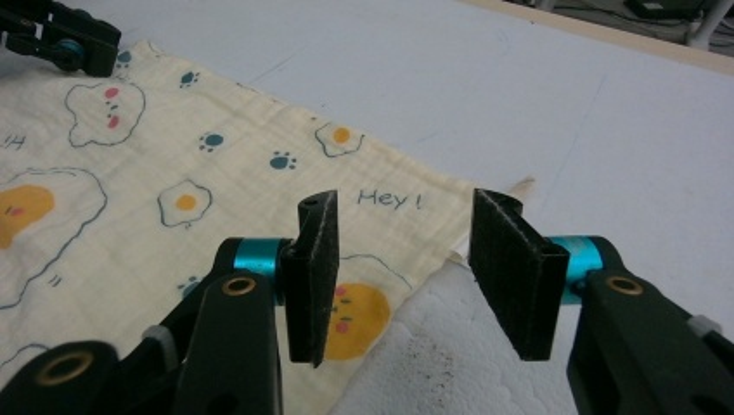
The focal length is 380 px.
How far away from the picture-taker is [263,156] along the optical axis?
0.717ft

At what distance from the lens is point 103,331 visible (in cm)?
15.4

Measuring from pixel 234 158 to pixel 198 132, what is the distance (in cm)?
3.6

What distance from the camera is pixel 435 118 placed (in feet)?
0.781

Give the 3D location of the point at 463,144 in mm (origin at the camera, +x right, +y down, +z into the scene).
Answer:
(57, -37, 223)

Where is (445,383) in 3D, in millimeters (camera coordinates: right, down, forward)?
(30, 66, 140)

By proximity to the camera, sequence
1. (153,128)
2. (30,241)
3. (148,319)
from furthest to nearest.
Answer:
(153,128), (30,241), (148,319)

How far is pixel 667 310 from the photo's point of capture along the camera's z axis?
0.061 meters

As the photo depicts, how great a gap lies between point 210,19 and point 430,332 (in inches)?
12.74

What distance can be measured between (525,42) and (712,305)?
0.221m

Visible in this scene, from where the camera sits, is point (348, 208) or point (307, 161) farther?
point (307, 161)

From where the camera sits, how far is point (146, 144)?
0.742 feet

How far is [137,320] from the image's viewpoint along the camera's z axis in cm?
15.7

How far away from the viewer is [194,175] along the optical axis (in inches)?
8.23

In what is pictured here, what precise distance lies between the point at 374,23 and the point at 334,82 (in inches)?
3.67

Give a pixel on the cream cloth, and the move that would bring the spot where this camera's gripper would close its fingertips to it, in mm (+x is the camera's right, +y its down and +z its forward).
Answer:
[215, 173], offset (-93, -25, 98)

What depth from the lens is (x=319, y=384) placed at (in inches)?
5.53

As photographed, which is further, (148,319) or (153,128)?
(153,128)
